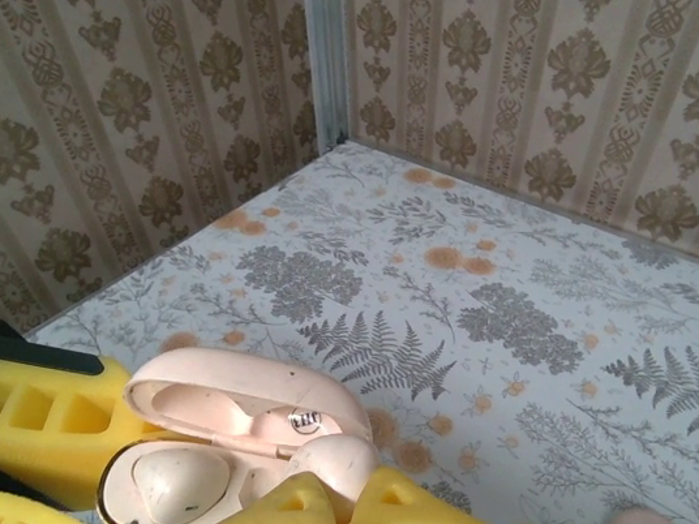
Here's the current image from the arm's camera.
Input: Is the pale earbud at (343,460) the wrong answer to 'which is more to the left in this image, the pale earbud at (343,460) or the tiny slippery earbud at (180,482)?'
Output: yes
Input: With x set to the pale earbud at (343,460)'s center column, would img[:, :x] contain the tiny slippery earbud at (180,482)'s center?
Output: yes
